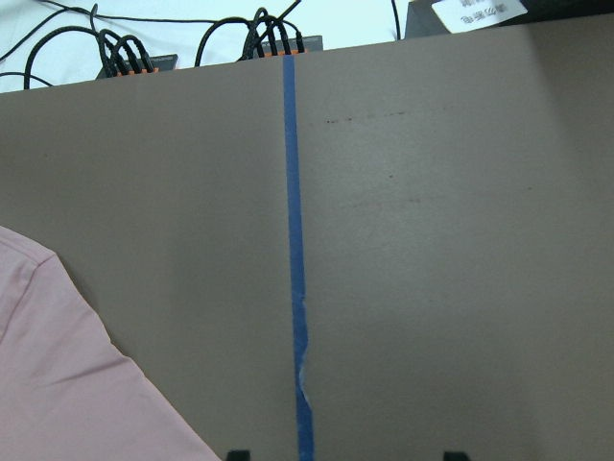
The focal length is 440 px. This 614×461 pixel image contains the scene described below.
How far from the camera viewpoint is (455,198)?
0.329 meters

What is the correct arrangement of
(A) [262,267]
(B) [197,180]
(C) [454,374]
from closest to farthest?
(C) [454,374]
(A) [262,267]
(B) [197,180]

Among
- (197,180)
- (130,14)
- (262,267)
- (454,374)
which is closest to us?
(454,374)

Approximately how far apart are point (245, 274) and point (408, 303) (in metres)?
0.117

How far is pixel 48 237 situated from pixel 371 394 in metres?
0.275

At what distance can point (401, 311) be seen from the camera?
11.83 inches

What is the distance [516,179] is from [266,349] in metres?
0.221

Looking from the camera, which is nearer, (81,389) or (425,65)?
(81,389)

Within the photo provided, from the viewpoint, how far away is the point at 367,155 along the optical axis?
352 millimetres

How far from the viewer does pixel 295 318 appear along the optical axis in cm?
30.6

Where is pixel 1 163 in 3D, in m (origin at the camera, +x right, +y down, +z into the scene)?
(-0.269, -0.057, 0.387)

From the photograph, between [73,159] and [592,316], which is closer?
[592,316]

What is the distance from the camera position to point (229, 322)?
31.0 cm

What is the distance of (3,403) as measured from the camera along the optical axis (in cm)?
30.2

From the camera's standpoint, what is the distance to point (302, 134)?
1.202ft

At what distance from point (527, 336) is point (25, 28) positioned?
0.720 m

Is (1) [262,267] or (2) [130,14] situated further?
(2) [130,14]

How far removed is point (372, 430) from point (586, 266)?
0.592 ft

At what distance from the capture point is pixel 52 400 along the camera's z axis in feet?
0.983

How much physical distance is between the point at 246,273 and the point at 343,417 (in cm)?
11.8

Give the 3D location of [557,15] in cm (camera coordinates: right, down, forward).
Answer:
(23.3, -19.9, 41.1)

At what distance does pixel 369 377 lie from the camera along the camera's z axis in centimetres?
28.6

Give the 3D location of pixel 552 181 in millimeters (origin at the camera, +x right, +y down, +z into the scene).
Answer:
(180, -35, 327)
